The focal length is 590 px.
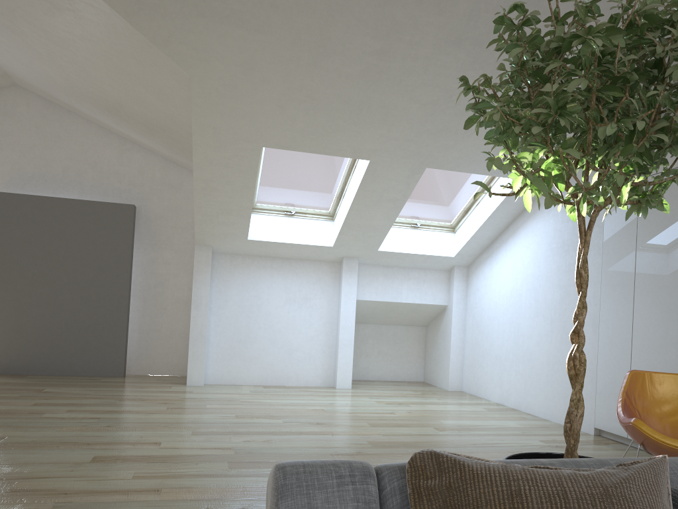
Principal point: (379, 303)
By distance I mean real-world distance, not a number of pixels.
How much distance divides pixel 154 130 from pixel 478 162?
3.74m

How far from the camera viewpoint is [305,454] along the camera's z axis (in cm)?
403

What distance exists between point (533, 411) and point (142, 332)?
5.19 meters

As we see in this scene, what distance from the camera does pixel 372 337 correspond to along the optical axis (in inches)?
347

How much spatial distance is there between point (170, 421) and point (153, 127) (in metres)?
3.55

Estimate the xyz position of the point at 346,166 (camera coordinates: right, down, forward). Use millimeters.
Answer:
(-363, -1507, 6458)

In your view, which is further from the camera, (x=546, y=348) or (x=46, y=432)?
(x=546, y=348)

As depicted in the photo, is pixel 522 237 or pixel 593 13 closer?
pixel 593 13

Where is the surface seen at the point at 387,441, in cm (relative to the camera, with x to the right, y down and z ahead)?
(6, 108, 459)

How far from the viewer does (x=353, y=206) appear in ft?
21.4

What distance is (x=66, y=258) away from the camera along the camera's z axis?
7.42 m

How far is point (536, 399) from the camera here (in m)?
6.29

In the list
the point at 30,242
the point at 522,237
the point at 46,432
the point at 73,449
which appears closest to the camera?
the point at 73,449

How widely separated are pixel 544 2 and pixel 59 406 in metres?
5.20

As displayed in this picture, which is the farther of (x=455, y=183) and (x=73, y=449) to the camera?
(x=455, y=183)

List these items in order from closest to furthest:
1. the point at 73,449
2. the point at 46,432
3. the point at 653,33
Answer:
the point at 653,33
the point at 73,449
the point at 46,432

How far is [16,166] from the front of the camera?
7.56m

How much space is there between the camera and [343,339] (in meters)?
7.66

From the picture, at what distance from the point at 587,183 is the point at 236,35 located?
3.48m

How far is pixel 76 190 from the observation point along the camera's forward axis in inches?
305

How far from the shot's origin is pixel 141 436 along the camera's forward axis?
4312 millimetres

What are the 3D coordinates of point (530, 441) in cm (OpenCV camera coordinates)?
(126, 115, 492)

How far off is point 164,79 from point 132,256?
342cm
